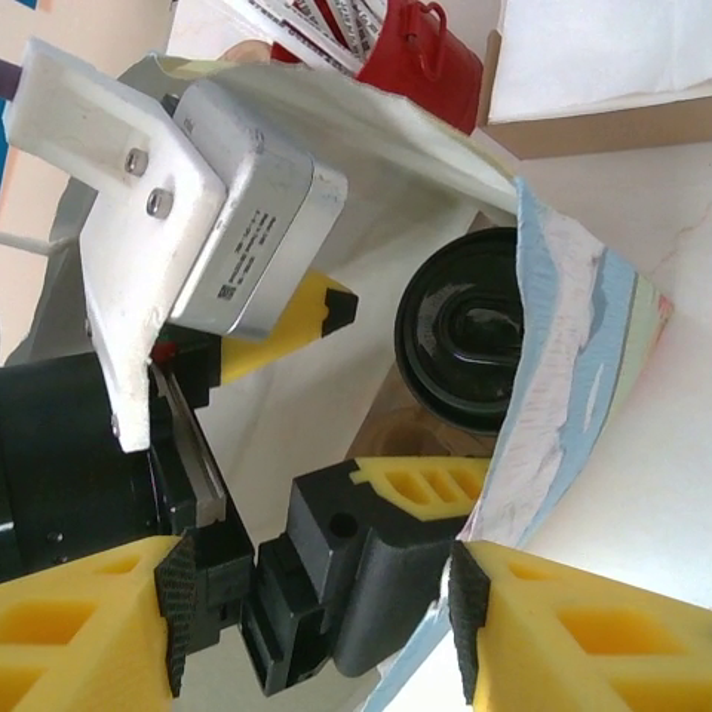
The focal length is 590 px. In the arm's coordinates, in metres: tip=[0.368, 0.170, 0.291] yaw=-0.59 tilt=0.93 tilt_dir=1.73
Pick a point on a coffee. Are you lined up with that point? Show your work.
Coffee: at (467, 335)
Where the gripper would land if lowered vertically: (443, 539)
Gap right in the picture ≈ -0.042 m, after correcting for the viewing angle (in raw pixels, the point is right of the landing spot)
Gap up in the picture ≈ 0.063 m
Picture right, in the arm's axes = (cos(yaw), sin(yaw)) = (cos(-0.59), sin(-0.59)) = (0.831, -0.556)
Picture up, in the arm's axes = (-sin(yaw), cos(yaw)) = (0.556, 0.831)
Move = gap right × picture right + gap up × picture up = -0.042 × (0.831, -0.556) + 0.063 × (0.556, 0.831) = (0.000, 0.076) m
Target = tip + move = (0.368, 0.170) + (0.000, 0.076) = (0.368, 0.246) m
Length of the move = √(0.000² + 0.076²) = 0.076 m
Lined up (within 0.02 m)? 0.076 ≥ 0.02, so no
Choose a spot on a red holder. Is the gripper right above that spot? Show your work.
Red holder: at (429, 51)
Where the gripper would land if lowered vertically: (443, 539)
Gap right in the picture ≈ -0.096 m
Gap up in the picture ≈ 0.252 m
Picture right, in the arm's axes = (cos(yaw), sin(yaw)) = (cos(-0.59), sin(-0.59)) = (0.831, -0.556)
Picture up, in the arm's axes = (-sin(yaw), cos(yaw)) = (0.556, 0.831)
Move = gap right × picture right + gap up × picture up = -0.096 × (0.831, -0.556) + 0.252 × (0.556, 0.831) = (0.060, 0.263) m
Target = tip + move = (0.368, 0.170) + (0.060, 0.263) = (0.428, 0.433) m
Length of the move = √(0.060² + 0.263²) = 0.270 m
Lined up (within 0.02 m)? 0.270 ≥ 0.02, so no
